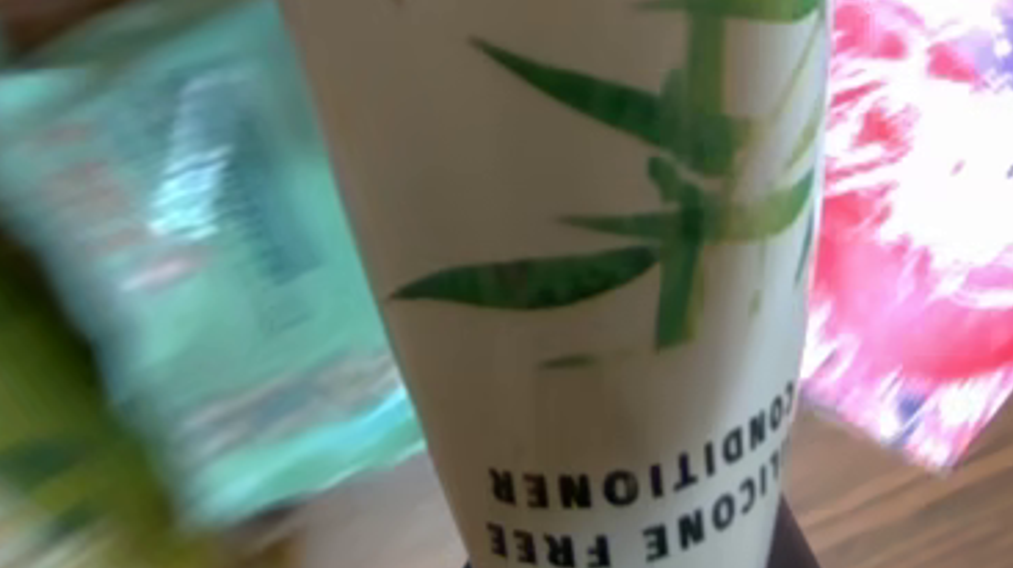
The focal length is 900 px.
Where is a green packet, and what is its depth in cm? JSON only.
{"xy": [133, 147], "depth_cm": 17.2}
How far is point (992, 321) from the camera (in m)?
0.199
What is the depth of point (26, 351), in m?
0.183
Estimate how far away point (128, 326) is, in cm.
18.6
